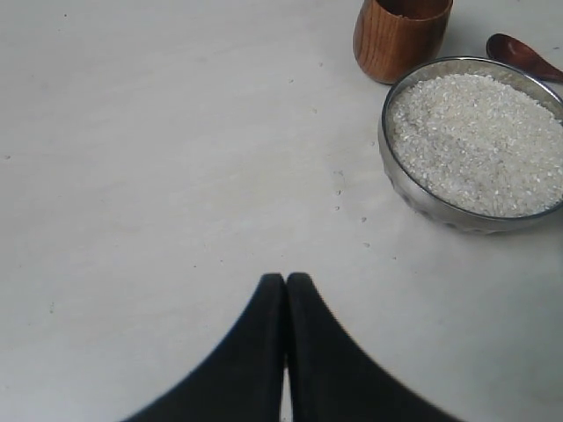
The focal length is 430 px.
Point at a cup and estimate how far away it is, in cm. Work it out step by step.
Pixel: (398, 32)
Edges: (354, 42), (442, 42)
Span in pixels = 442 - 354 = 88 px
True span ≈ 7.4 cm
Depth = focal length · true span / span in pixels = 430 · 7.4 / 88 = 36.2 cm
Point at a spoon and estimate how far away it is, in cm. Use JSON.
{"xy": [505, 48], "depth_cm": 43.3}
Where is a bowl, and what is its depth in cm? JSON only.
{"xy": [431, 206], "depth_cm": 28.5}
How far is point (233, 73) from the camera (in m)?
0.414
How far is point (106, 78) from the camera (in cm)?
40.6
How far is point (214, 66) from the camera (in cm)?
41.7
